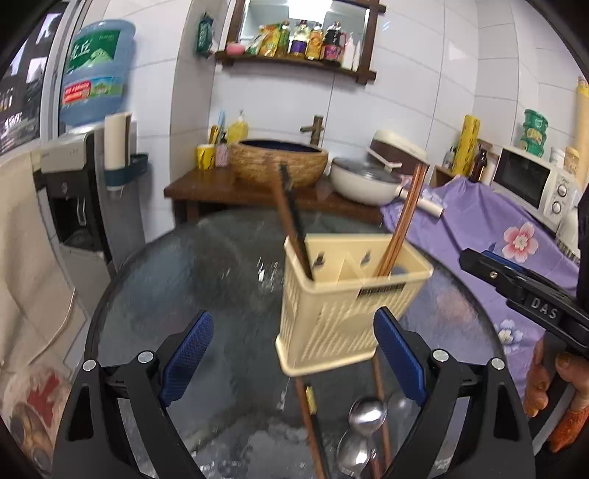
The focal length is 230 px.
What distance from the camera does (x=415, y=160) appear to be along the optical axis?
0.86 metres

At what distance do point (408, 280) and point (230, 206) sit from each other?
67.0cm

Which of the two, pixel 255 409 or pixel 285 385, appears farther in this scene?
pixel 285 385

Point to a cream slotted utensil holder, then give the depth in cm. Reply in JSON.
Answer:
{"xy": [342, 306], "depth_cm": 18.3}

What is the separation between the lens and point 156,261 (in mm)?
382

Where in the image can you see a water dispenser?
(74, 192)

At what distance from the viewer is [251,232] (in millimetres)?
527

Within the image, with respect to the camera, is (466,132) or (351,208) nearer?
(351,208)

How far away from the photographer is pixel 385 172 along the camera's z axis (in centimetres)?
77.7

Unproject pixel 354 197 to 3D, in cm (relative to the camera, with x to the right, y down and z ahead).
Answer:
(21.8, -18.2, 78.4)

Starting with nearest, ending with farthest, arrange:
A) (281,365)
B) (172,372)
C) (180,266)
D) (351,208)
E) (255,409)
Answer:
(172,372) → (255,409) → (281,365) → (180,266) → (351,208)

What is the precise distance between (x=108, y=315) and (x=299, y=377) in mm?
303

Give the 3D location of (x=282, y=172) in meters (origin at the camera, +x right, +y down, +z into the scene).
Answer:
(-0.009, -0.062, 0.179)

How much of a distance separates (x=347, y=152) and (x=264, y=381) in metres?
1.12

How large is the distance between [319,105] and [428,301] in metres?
1.00

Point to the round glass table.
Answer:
(177,280)

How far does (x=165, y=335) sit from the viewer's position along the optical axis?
0.26m

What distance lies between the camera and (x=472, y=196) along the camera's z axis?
2.554ft

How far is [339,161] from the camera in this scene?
0.79 m

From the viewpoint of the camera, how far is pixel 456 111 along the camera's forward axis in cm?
89.5
